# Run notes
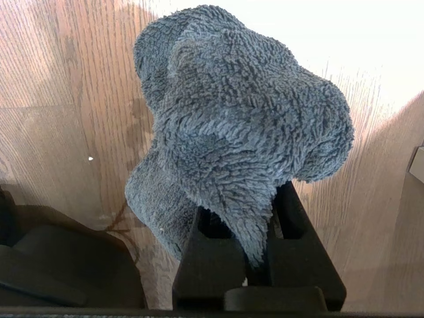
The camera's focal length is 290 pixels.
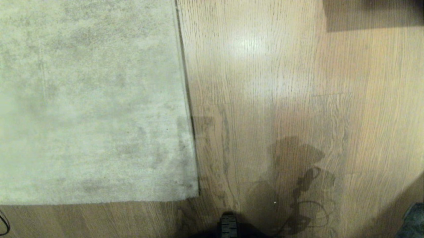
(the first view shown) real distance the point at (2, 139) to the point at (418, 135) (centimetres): 71.6
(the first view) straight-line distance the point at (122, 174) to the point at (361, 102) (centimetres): 43.4
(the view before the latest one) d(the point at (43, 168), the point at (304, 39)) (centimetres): 47.1
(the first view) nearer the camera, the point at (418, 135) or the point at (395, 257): point at (418, 135)
